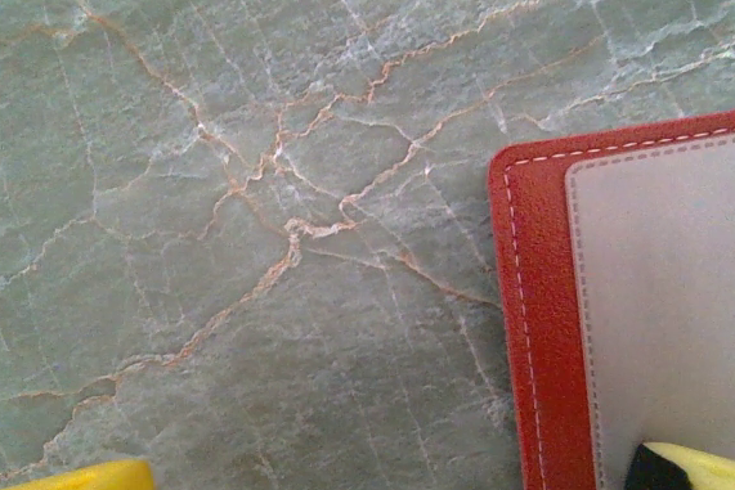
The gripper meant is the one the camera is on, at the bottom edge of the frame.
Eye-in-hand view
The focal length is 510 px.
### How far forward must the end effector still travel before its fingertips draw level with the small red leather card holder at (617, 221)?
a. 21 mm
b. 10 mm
a

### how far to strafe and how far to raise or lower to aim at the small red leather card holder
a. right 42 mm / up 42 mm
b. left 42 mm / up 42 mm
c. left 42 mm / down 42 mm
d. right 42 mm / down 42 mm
a

